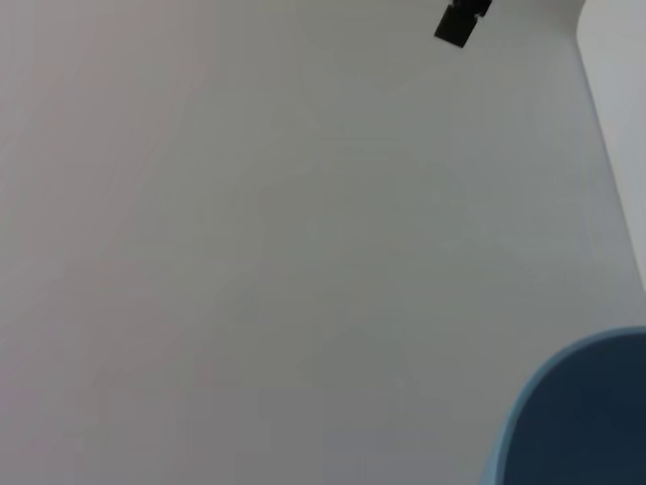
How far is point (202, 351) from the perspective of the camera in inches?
17.02

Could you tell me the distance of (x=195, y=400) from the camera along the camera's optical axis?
413 millimetres

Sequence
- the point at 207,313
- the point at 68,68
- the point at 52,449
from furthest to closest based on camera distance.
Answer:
the point at 68,68, the point at 207,313, the point at 52,449

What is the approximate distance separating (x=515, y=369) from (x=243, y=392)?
19.9cm

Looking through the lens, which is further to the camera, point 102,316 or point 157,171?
point 157,171

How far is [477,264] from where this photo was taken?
50.5cm

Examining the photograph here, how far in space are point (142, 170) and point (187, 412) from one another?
207mm

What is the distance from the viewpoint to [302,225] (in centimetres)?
50.0

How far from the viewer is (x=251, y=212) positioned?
0.500 m

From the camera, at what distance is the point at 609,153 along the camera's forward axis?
588 millimetres

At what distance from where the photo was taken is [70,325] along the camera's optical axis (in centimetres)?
42.9

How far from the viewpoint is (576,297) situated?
1.635 ft

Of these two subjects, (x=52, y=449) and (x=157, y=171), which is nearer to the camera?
(x=52, y=449)

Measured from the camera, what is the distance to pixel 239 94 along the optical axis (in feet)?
1.871

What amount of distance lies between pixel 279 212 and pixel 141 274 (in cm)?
11.9

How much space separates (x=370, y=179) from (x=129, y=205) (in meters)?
0.203

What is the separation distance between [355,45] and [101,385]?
0.412m

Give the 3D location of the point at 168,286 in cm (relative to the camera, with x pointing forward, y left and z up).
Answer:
(45.4, 10.9, -3.0)

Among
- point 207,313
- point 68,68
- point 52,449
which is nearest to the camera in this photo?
point 52,449

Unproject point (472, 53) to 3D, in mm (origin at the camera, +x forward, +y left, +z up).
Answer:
(649, -164, 201)

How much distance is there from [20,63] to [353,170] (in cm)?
31.2

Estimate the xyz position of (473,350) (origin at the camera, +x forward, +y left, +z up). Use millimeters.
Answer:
(461, -118, -78)
